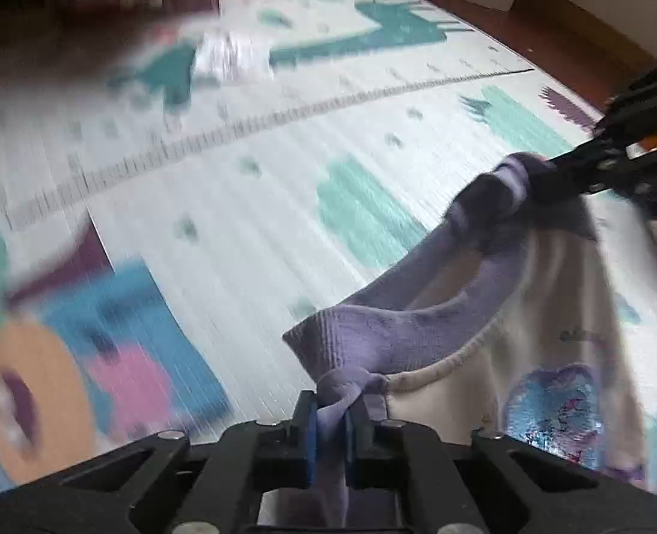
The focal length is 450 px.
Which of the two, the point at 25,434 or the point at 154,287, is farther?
the point at 154,287

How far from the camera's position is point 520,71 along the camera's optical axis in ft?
2.79

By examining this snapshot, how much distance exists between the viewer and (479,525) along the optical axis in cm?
5.8

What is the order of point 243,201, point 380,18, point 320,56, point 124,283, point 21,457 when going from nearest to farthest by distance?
point 21,457
point 124,283
point 243,201
point 320,56
point 380,18

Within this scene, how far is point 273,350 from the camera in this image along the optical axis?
14.46 inches

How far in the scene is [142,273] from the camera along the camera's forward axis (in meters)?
0.39

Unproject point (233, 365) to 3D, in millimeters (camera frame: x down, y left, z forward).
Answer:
(81, 79, 354)

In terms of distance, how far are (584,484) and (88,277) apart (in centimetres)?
42.2

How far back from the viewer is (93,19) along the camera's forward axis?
74.1cm

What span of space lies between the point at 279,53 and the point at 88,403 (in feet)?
2.04

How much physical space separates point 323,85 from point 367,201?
0.855 feet

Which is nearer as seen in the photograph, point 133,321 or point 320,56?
point 133,321

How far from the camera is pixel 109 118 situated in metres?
0.53

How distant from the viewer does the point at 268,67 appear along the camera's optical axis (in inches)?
26.14

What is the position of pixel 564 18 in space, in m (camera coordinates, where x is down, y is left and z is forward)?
(-0.940, -0.867, 1.289)

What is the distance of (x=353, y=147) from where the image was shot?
0.56 meters

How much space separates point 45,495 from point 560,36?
5.231 ft

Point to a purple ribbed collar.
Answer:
[404,326]
